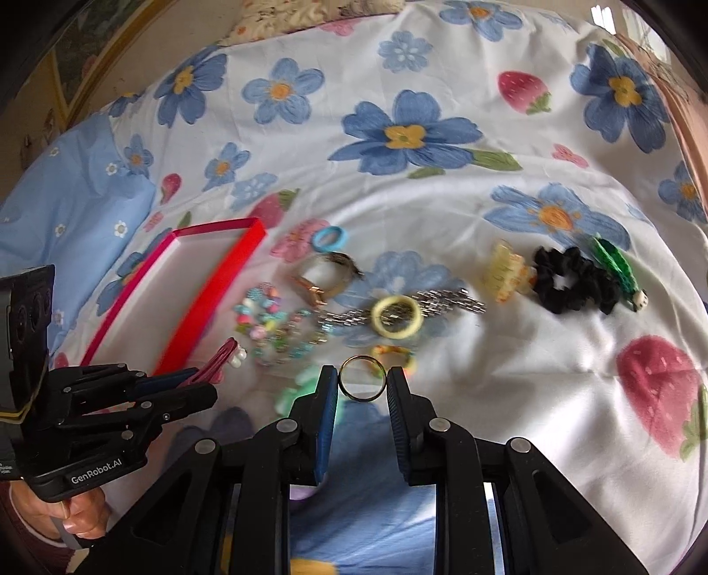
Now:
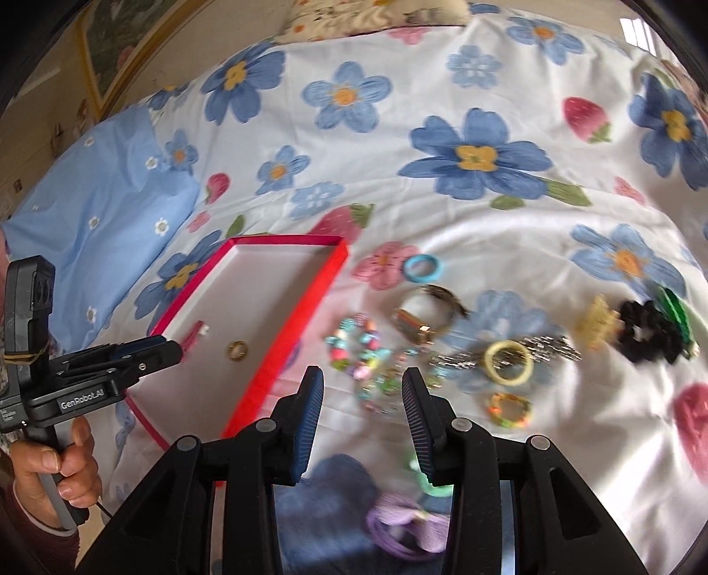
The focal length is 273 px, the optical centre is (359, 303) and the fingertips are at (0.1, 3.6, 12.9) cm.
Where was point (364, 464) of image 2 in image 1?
[249, 414]
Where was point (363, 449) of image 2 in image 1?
[251, 401]
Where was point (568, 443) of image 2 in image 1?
[463, 398]
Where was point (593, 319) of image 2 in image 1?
[495, 267]
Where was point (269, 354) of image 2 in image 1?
[180, 328]
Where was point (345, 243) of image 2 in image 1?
[262, 224]
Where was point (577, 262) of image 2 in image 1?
[491, 219]
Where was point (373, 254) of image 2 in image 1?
[290, 232]
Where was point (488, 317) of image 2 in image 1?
[384, 276]
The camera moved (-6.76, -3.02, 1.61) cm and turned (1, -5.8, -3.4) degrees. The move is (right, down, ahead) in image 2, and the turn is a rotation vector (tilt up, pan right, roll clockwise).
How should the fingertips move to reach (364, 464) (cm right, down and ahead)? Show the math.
Same point in image 1: (249, 414)
Lens distortion: too large to triangulate
Depth ≈ 16.0 cm
Right of the camera ≈ 0.3 cm
Down from the camera ≈ 10.8 cm
Offset = (right, down, depth) − fingertips = (0.3, 10.8, 16.0) − (0.1, 3.6, 12.9) = (0.2, 7.2, 3.1) cm
Is that point where the fingertips would close? no
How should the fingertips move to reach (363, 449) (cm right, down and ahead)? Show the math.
Same point in image 1: (251, 401)
Lens distortion: too large to triangulate
Depth ≈ 16.9 cm
Right of the camera ≈ 0.3 cm
Down from the camera ≈ 10.1 cm
Offset = (right, down, depth) − fingertips = (0.3, 10.1, 16.9) − (0.1, 3.6, 12.9) = (0.2, 6.5, 4.0) cm
Is that point where the fingertips would close? no
